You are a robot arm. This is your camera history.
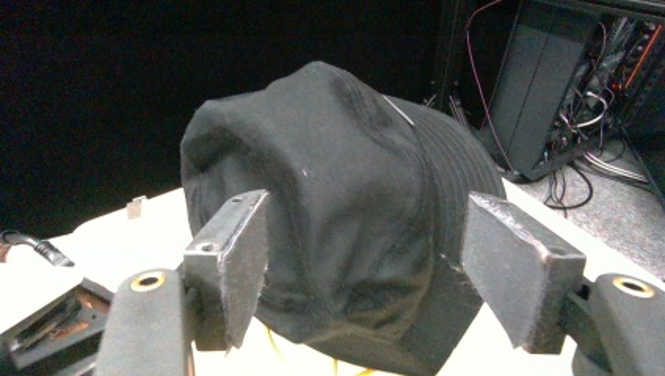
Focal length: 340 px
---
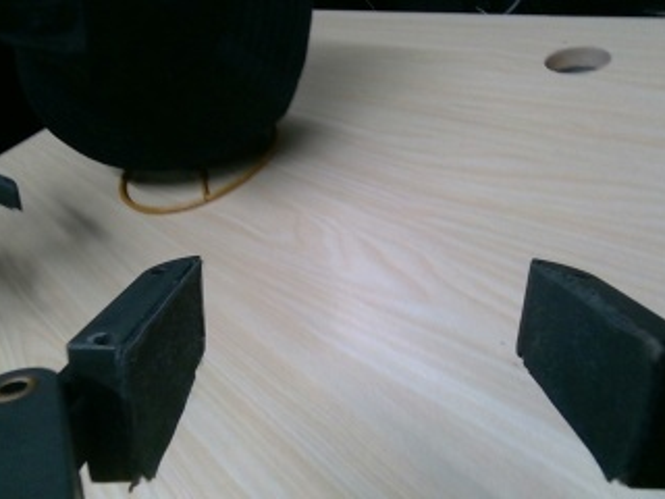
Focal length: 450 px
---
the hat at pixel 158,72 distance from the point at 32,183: 287 millimeters
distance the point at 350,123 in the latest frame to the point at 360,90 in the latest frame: 60 millimeters
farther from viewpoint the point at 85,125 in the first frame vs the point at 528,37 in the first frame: the point at 528,37 in the first frame
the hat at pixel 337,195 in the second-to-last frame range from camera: 179 millimeters
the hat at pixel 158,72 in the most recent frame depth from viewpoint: 296 millimeters
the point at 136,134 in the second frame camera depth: 345 millimeters
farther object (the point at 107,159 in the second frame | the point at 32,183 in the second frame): the point at 32,183 in the second frame
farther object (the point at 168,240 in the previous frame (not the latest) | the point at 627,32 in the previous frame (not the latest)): the point at 627,32 in the previous frame (not the latest)
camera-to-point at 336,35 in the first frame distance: 1158 millimeters
